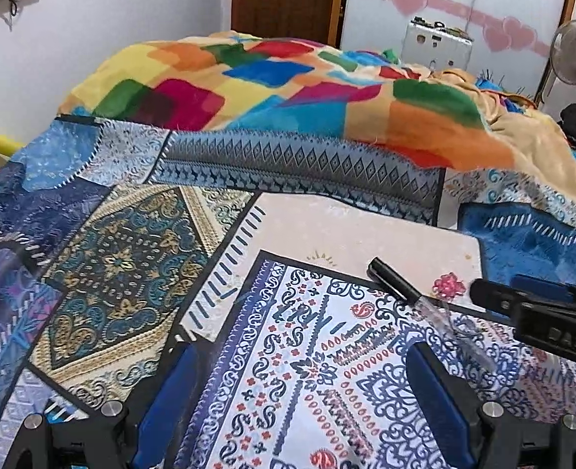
Along the camera's viewing axis, the spot at (419,317) is 20 centimetres out.
The distance between the lens and the spot at (292,290) is 21 centimetres.
By my estimate, the spot at (264,370) is 17 centimetres from the camera.
Measured point to point, the spot at (264,370) and the spot at (297,403) are 3 centimetres apart.
For the spot at (234,321) versus the spot at (297,403), the deeper object is the spot at (234,321).
As the crow flies, the spot at (292,290) to the spot at (349,415) is 9 centimetres.
The z-distance from the camera to the spot at (462,324) is 19 centimetres.
In camera coordinates, the spot at (349,415) has a depth of 15 centimetres.
